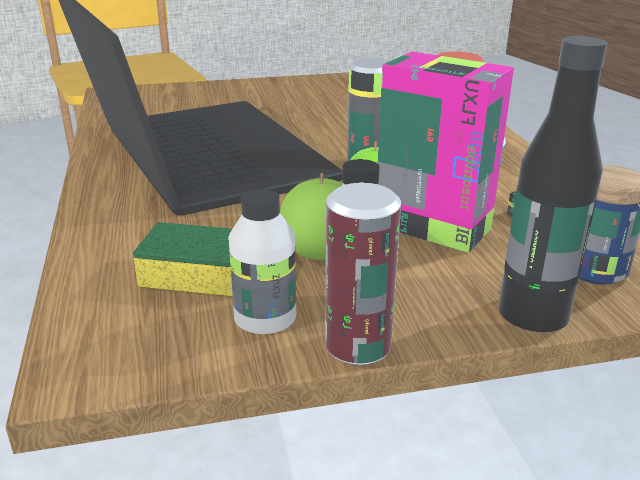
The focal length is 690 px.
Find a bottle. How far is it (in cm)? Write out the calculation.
Position in the image: (556, 197)
Opposite edges: (529, 330), (587, 37)
Size in the image = sqrt((587 - 529)**2 + (330 - 37)**2) = 299 px
Actual size ~ 23.5 cm
Depth = focal length * actual size / size in the image = 690 * 23.5 / 299 = 54.2 cm
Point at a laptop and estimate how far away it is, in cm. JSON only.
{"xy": [191, 138], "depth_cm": 92.0}
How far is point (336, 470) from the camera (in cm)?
138.8
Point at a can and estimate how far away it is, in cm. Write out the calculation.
Position in the image: (361, 271)
Opposite edges: (361, 364), (363, 183)
Size in the image = sqrt((363 - 361)**2 + (364 - 183)**2) = 181 px
Actual size ~ 13.8 cm
Depth = focal length * actual size / size in the image = 690 * 13.8 / 181 = 52.6 cm
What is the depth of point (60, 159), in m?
2.804
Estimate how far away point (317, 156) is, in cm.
86.9
